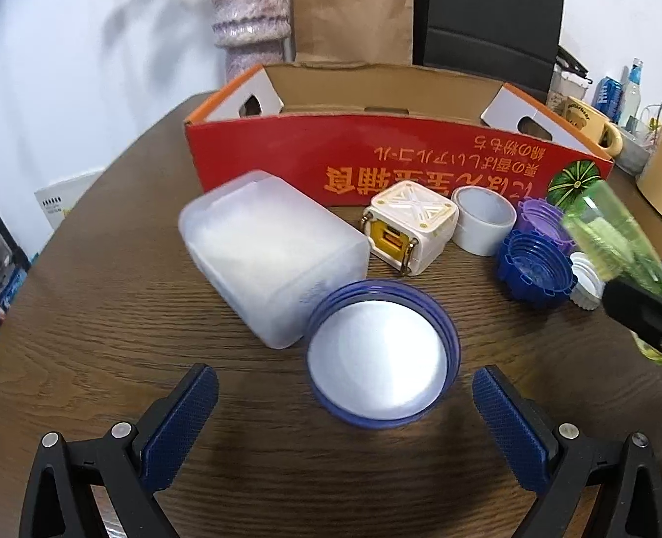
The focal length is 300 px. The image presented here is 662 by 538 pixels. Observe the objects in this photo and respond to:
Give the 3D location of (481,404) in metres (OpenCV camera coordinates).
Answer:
(0.056, 0.051, 0.095)

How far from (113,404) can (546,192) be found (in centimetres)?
31.3

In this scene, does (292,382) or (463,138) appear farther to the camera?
(463,138)

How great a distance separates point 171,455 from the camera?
0.211 ft

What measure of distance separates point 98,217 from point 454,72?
433 millimetres

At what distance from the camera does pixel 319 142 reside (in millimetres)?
166

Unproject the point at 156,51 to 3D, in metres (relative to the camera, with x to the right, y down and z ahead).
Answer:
(-0.372, -0.457, 0.427)

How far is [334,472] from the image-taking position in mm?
98

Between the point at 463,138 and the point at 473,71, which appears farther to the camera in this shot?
the point at 473,71

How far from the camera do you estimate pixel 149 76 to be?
0.467 m

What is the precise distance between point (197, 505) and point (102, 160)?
34.03 inches

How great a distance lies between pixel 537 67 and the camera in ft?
1.137

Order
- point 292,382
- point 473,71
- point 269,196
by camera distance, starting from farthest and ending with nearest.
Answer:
point 473,71
point 269,196
point 292,382

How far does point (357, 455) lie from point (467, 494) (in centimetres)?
5.0

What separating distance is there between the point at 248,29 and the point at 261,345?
1.496 ft

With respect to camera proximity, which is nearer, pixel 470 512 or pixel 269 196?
pixel 470 512

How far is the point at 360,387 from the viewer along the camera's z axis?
4.72 inches

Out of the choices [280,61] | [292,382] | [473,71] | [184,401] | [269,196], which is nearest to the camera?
[184,401]

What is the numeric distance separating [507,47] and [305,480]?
59.6 centimetres

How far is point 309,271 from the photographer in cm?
12.1

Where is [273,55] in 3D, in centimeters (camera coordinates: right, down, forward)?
(-9.9, -35.4, 40.4)

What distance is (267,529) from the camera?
8.1cm

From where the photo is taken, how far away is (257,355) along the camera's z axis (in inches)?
5.25
